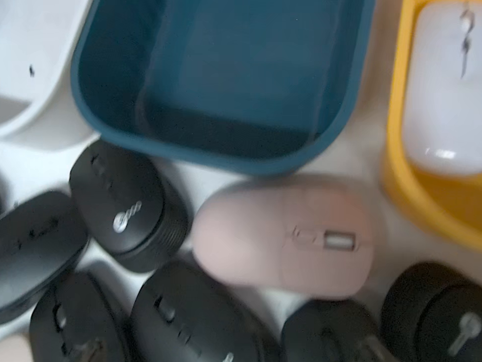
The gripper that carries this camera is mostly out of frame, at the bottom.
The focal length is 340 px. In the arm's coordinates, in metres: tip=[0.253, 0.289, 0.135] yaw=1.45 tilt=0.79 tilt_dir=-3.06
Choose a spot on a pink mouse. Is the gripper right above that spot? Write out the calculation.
Pink mouse: pixel (289, 236)
Where the gripper would land: (271, 315)
Gap right in the picture ≈ 0.014 m
Gap up in the picture ≈ 0.041 m
Picture right, in the arm's axes = (cos(yaw), sin(yaw)) = (cos(1.45), sin(1.45)) = (0.121, 0.993)
Picture up, in the arm's axes = (-sin(yaw), cos(yaw)) = (-0.993, 0.121)
Move = gap right × picture right + gap up × picture up = 0.014 × (0.121, 0.993) + 0.041 × (-0.993, 0.121) = (-0.039, 0.019) m
New position = tip + move = (0.253, 0.289) + (-0.039, 0.019) = (0.214, 0.308) m
Distance to move = √((-0.039)² + 0.019²) = 0.043 m
Lined up (within 0.02 m)? 0.043 ≥ 0.02, so no
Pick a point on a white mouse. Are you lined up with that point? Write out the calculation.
White mouse: pixel (458, 99)
Where the gripper would land: (271, 315)
Gap right in the picture ≈ 0.114 m
Gap up in the picture ≈ 0.114 m
Picture right, in the arm's axes = (cos(yaw), sin(yaw)) = (cos(1.45), sin(1.45)) = (0.121, 0.993)
Picture up, in the arm's axes = (-sin(yaw), cos(yaw)) = (-0.993, 0.121)
Move = gap right × picture right + gap up × picture up = 0.114 × (0.121, 0.993) + 0.114 × (-0.993, 0.121) = (-0.099, 0.127) m
New position = tip + move = (0.253, 0.289) + (-0.099, 0.127) = (0.154, 0.416) m
Distance to move = √((-0.099)² + 0.127²) = 0.161 m
Lined up (within 0.02 m)? 0.161 ≥ 0.02, so no
